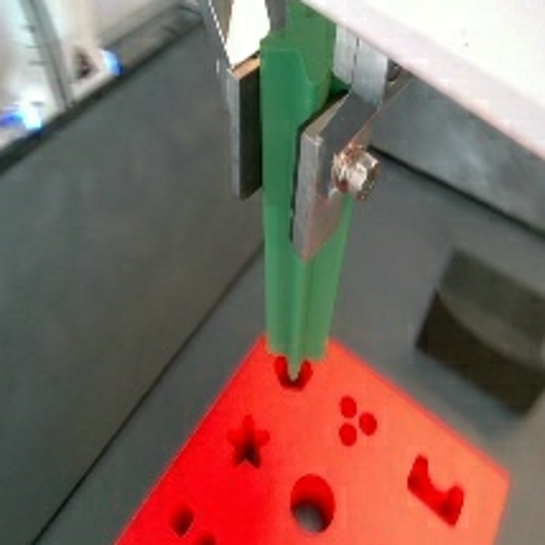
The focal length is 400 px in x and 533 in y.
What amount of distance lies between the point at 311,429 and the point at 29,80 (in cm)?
50.6

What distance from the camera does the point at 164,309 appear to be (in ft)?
1.412

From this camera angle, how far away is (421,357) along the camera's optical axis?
44.7cm

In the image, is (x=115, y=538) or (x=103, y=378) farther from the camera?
(x=103, y=378)

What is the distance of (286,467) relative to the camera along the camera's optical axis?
0.331 meters

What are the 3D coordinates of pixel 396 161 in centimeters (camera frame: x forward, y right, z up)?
(62.4, 19.0, 12.8)

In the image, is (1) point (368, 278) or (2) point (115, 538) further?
(1) point (368, 278)

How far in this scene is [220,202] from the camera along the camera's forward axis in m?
0.486

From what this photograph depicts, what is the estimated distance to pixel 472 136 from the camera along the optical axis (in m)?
0.577

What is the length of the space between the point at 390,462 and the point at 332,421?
0.054 meters

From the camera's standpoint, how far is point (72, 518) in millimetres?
351

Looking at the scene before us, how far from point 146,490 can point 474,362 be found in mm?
340

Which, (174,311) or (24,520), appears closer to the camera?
(24,520)

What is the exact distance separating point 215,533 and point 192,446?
58 mm

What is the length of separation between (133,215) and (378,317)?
0.290 m

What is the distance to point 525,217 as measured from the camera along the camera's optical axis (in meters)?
0.549

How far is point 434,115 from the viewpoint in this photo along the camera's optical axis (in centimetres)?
59.8

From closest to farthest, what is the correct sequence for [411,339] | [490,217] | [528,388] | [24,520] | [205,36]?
[24,520]
[528,388]
[411,339]
[205,36]
[490,217]

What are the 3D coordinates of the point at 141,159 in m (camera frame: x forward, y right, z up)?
(0.428, -0.142, 0.092)

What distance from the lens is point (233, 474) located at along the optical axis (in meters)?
0.327

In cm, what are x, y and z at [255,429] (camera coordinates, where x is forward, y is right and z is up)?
(34.8, -1.5, -10.3)

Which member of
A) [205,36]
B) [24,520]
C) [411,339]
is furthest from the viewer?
[205,36]
